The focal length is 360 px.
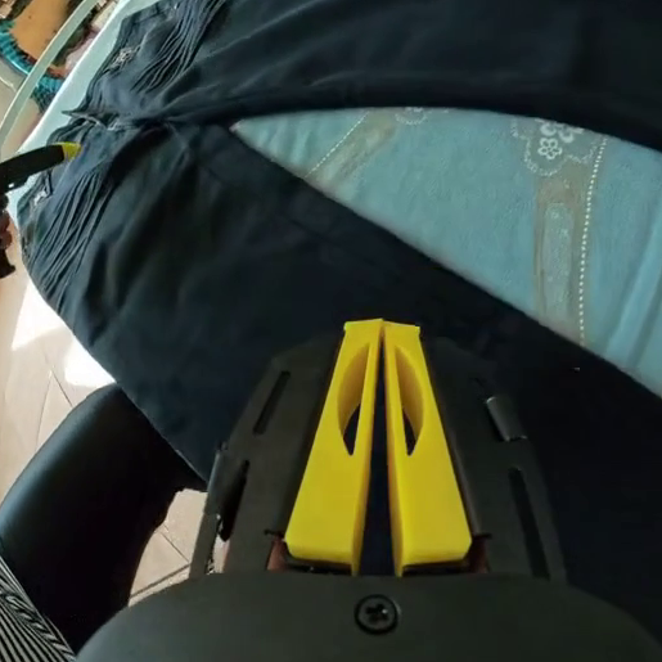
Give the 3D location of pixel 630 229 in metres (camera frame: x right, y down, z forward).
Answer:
(0.240, -0.085, 0.219)

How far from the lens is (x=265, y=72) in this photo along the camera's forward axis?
377 millimetres

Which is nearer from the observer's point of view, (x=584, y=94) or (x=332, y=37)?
(x=584, y=94)

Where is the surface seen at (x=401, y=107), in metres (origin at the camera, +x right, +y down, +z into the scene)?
(0.066, -0.227, 0.319)

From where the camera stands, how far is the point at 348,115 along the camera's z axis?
1.130ft

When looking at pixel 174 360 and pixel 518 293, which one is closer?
pixel 518 293

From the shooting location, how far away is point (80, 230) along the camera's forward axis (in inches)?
19.50

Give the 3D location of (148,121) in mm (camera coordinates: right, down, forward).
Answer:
(-281, -309, 454)

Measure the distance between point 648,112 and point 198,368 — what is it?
50.5 centimetres

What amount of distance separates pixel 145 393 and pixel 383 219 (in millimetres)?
313

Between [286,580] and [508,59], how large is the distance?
42.0 cm

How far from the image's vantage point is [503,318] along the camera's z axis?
0.823 feet

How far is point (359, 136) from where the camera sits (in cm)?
33.5

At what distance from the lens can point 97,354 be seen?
1.390 feet

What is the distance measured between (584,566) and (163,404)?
1.392ft

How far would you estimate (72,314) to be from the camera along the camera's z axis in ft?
1.527

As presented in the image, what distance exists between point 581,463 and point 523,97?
325 millimetres

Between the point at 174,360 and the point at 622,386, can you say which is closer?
the point at 622,386

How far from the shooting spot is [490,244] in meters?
0.267

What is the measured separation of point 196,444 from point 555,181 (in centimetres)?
41.2

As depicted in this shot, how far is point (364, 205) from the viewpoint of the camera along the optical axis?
0.319 metres
